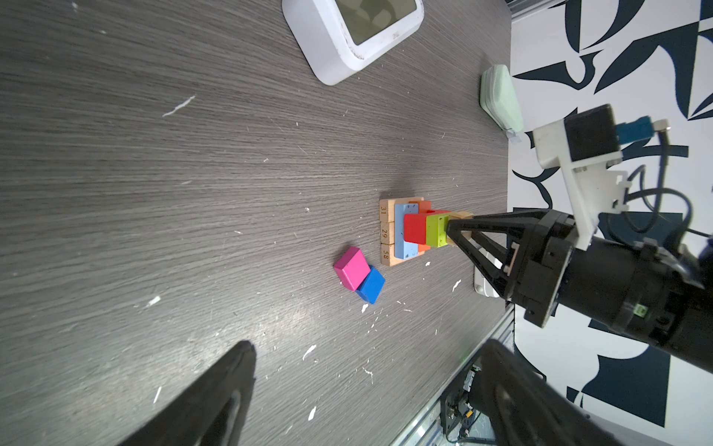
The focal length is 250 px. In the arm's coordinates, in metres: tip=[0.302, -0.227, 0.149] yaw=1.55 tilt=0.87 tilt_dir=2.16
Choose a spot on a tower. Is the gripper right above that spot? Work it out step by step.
Tower: pixel (414, 228)
Spot straight below the gripper: (237, 284)
Error right in the picture ≈ 0.172 m
Error up in the picture ≈ 0.034 m
Picture right, in the arm's axes = (cos(yaw), sin(yaw)) = (cos(1.55), sin(1.55)) = (0.021, 1.000)
Picture up, in the arm's axes = (-sin(yaw), cos(yaw)) = (-1.000, 0.021)
Move = error right × picture right + error up × picture up = 0.172 × (0.021, 1.000) + 0.034 × (-1.000, 0.021) = (-0.030, 0.173) m
Goal = tip + move = (0.302, -0.227) + (-0.030, 0.173) = (0.272, -0.054) m
Distance to move = √((-0.030)² + 0.173²) = 0.176 m
Lined up (within 0.02 m)? 0.176 ≥ 0.02, so no
